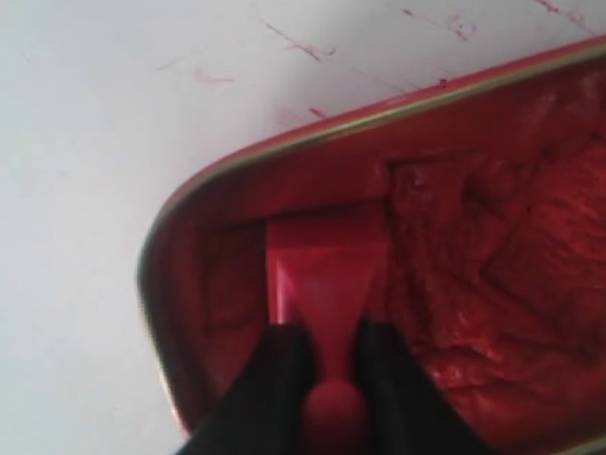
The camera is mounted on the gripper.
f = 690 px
**Where along the depth axis is the red stamp at <323, 269>, counting from the camera? Measure in inches.**
4.4 inches

**Say which is nearer to the lens: point <347, 130> or point <287, 269>.**
point <287, 269>

**How far is point <595, 195> from me, looking through this camera? Measure in inches.**
5.5 inches

